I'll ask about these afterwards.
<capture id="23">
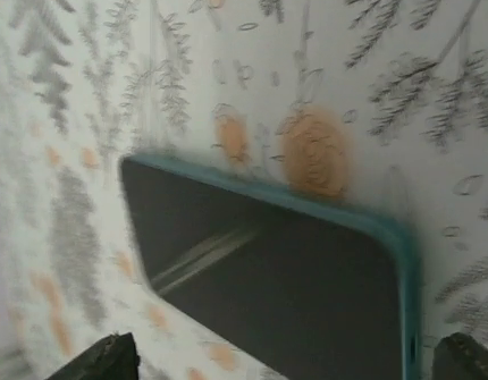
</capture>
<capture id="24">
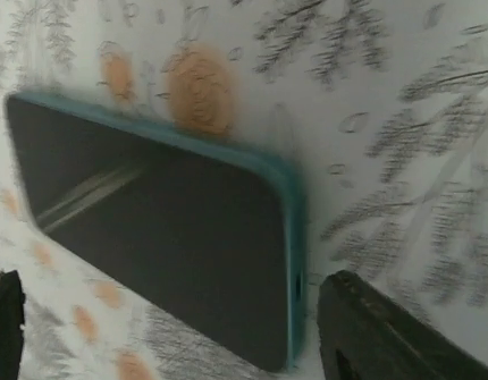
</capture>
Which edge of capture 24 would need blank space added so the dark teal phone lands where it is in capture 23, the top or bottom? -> top
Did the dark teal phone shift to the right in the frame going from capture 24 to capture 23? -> yes
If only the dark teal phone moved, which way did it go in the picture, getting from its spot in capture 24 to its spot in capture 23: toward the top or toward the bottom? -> toward the bottom
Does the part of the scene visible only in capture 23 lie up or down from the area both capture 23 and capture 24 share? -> up
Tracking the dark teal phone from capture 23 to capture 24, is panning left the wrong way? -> no
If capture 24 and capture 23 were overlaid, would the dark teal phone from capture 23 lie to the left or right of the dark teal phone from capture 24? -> right
